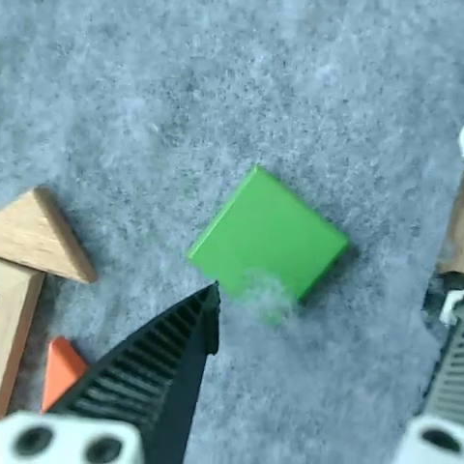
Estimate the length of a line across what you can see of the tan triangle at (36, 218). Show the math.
Actual span: about 2.4 cm
Endpoints: (23, 264), (46, 189)
Span in the image = sqrt((46 - 23)^2 + (264 - 189)^2) = 78 px
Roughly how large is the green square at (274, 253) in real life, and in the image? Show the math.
Actual span: about 3.5 cm
Endpoints: (221, 210), (312, 284)
Span in the image = sqrt((312 - 221)^2 + (284 - 210)^2) = 117 px
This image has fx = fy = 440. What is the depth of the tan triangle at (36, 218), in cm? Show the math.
Depth = focal length * actual span / span in the image = 440 * 2.4 / 78 = 13.5 cm
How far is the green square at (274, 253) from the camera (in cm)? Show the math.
Depth = focal length * actual span / span in the image = 440 * 3.5 / 117 = 13.2 cm
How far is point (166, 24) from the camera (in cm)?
12.5
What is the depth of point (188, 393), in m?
0.106
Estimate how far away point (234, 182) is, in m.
0.131
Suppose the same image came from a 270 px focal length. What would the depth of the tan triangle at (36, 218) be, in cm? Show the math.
Depth = focal length * actual span / span in the image = 270 * 2.4 / 78 = 8.3 cm
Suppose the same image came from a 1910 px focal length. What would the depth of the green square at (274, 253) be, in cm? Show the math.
Depth = focal length * actual span / span in the image = 1910 * 3.5 / 117 = 57.1 cm
